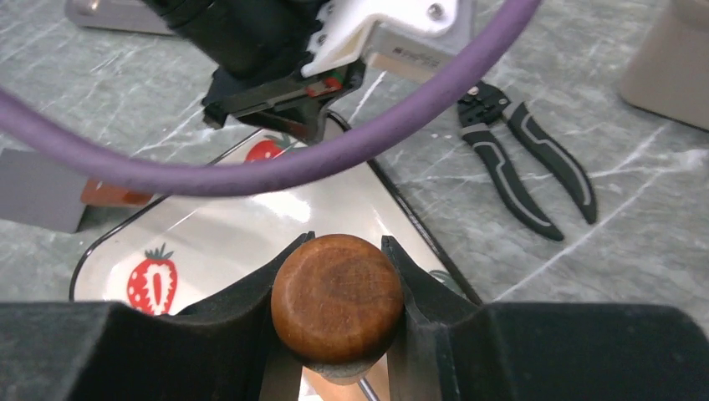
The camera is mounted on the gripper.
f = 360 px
Confirm or deny: the wooden knob near (338, 296) is wider than 5.8 cm.

No.

Estimate depth: the strawberry plate near (193, 242). Measure in cm. A rough figure will do. Number only.

30

Checking: how far is the wooden knob near (338, 296) from my camera right now? Measure in cm. A rough figure will do. Number only.

8

What's the 3D distance the strawberry plate near (193, 242) to the wooden knob near (338, 296)? Measure in cm. A rough figure will do. Number only.

26

